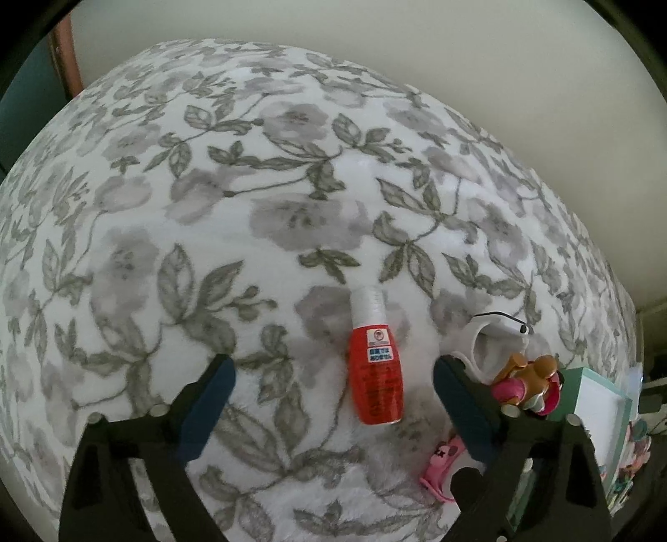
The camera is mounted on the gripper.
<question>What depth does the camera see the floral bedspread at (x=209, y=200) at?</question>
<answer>about 15.3 centimetres</answer>
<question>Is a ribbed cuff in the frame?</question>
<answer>no</answer>
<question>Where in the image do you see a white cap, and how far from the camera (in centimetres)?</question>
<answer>(x=368, y=308), 13.5 centimetres</answer>
